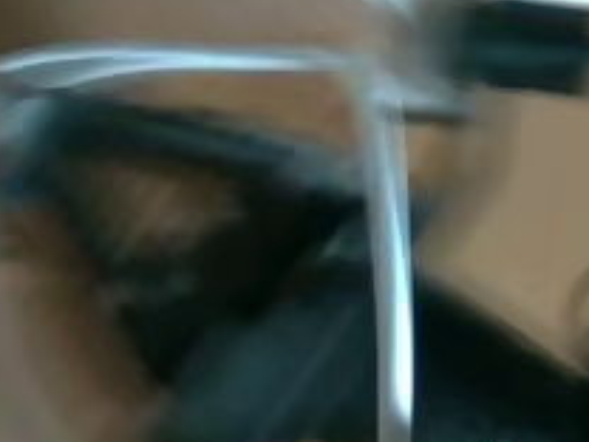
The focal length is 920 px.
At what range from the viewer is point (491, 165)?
99.8cm

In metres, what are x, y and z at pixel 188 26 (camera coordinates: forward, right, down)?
(0.677, -0.076, -0.142)

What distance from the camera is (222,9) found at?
716 mm

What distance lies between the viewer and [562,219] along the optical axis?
0.954 m

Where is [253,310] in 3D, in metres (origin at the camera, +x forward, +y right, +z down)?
(0.210, -0.009, 0.020)

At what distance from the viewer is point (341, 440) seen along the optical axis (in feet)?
0.646

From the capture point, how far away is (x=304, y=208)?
0.694ft

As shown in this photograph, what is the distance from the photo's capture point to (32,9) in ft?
1.767

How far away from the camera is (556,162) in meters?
0.964

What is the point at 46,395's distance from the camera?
0.543m

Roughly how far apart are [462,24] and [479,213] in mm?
814

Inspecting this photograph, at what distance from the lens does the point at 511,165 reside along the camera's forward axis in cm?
98.7

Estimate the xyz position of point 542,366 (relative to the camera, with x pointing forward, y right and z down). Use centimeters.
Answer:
(21.4, 5.9, 3.4)
